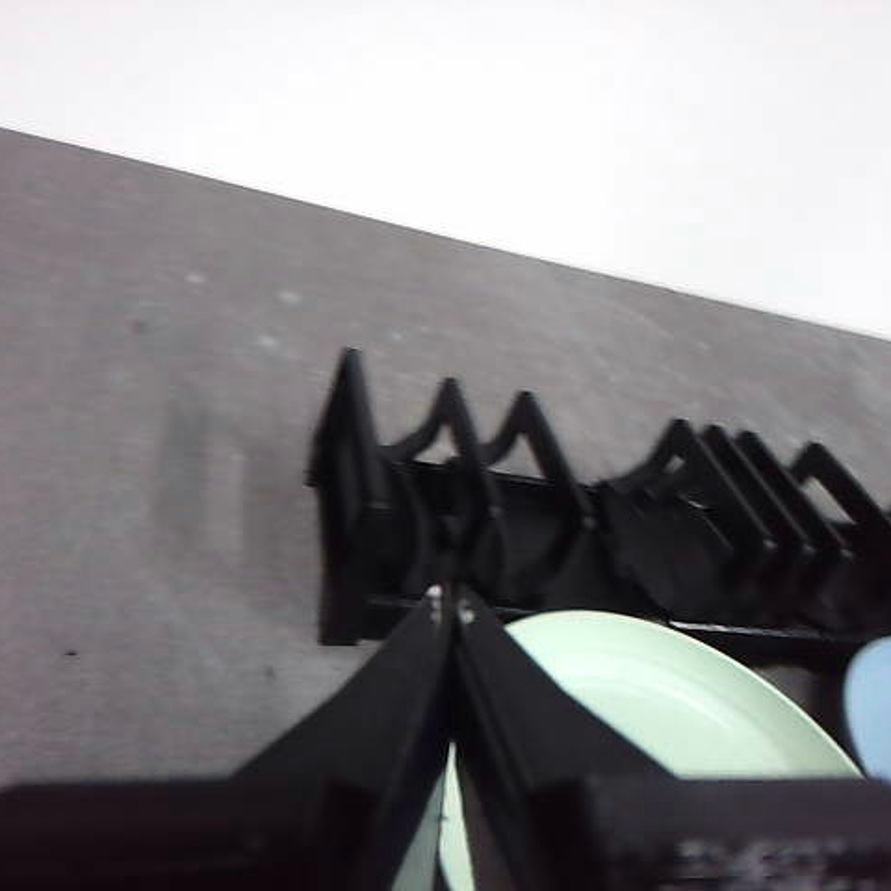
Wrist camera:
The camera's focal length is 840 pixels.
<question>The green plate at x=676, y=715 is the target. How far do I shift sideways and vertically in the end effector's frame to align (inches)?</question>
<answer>The gripper should go 4.0 in right and 6.9 in down.</answer>
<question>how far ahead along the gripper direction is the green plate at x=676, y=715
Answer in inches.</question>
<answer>8.3 in ahead.</answer>
